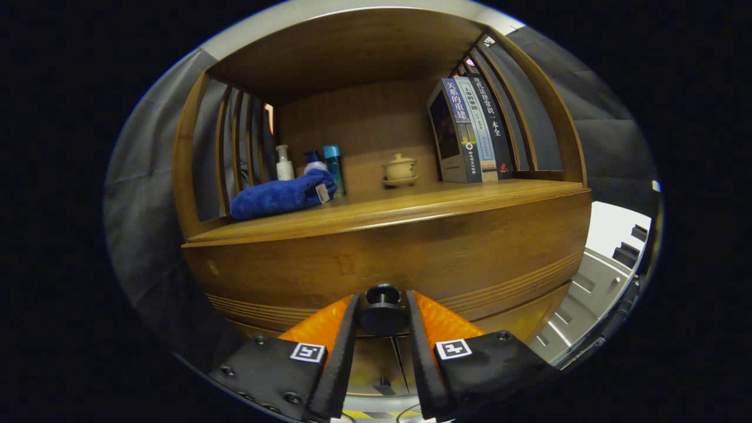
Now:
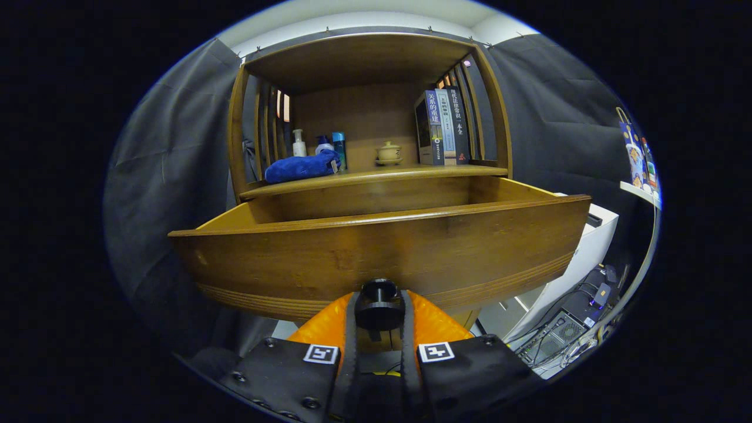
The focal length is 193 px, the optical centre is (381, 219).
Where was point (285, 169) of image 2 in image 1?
[251, 201]
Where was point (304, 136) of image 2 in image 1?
[291, 153]
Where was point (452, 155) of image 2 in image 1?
[492, 166]
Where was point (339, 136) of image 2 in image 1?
[333, 151]
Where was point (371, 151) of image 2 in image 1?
[377, 169]
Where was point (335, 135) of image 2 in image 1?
[327, 150]
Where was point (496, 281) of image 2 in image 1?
moved
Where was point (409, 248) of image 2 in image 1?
moved
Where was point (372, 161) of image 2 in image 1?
[379, 182]
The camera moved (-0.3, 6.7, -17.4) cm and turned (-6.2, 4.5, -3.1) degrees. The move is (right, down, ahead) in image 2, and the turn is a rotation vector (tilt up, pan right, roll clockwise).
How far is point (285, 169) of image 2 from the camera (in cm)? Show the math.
In image 1: (251, 201)
Lens distortion: too large to triangulate
Estimated depth ≈ 44.7 cm
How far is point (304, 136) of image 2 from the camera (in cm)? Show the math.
In image 1: (291, 153)
Lens distortion: too large to triangulate
Estimated depth ≈ 65.7 cm
